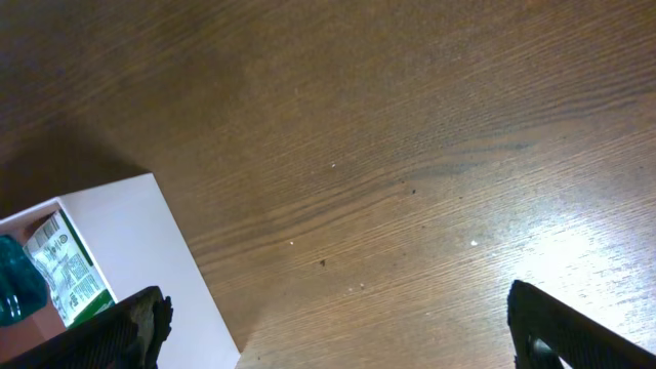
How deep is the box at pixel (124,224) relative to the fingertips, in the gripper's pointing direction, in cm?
12.7 cm or so.

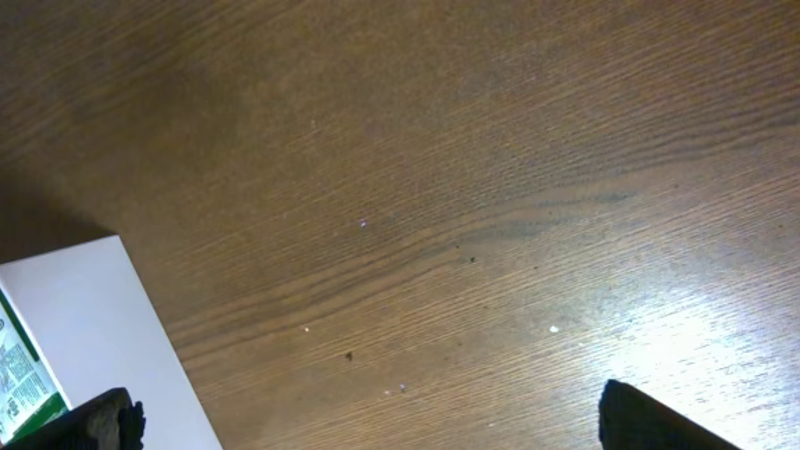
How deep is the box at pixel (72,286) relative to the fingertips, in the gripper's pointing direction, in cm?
13.1 cm or so.

